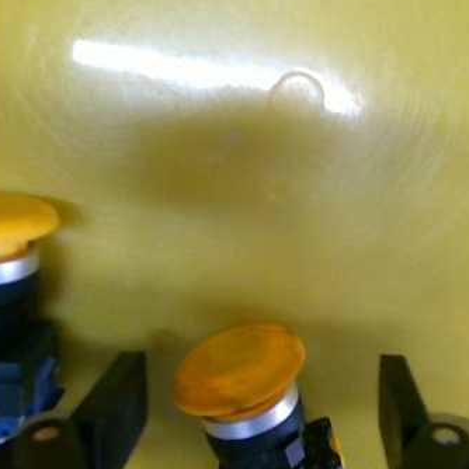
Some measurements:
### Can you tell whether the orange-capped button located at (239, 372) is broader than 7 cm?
no

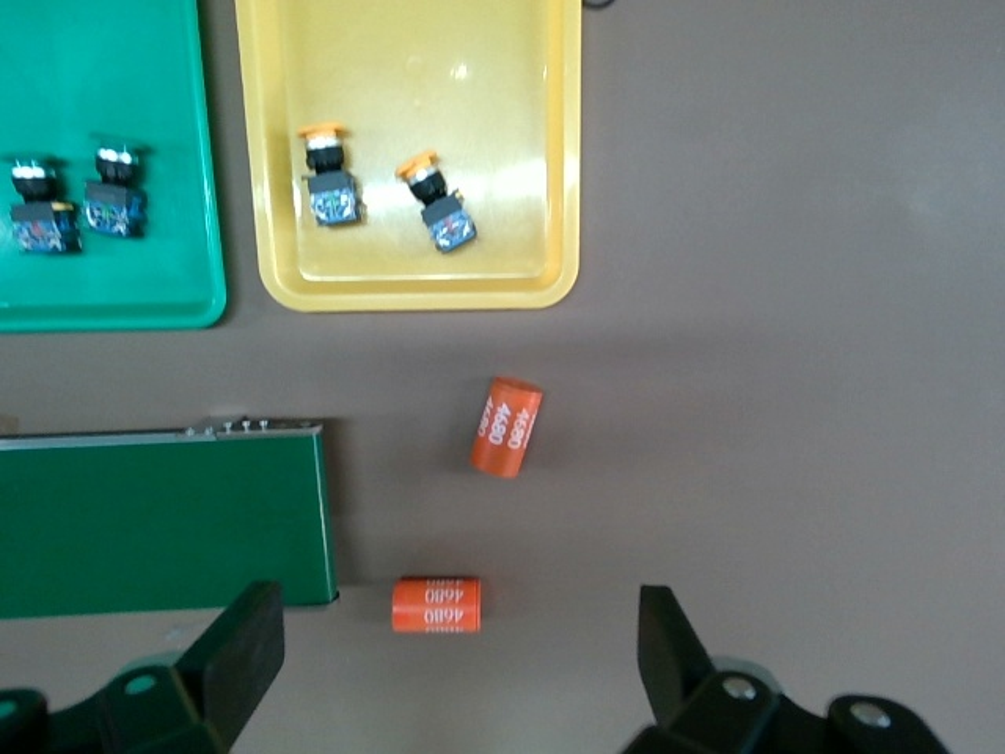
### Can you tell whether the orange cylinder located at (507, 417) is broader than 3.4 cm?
yes

